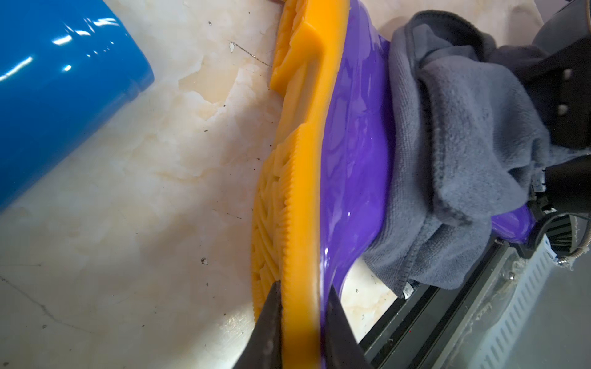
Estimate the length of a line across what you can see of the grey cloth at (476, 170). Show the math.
Real span ≈ 20.6 cm
Edge pixels: (462, 282), (493, 39)
Span in the image = √((493 - 462)² + (282 - 39)²) = 245 px
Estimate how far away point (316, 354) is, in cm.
6.5
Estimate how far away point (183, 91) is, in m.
0.139
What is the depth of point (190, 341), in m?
0.123
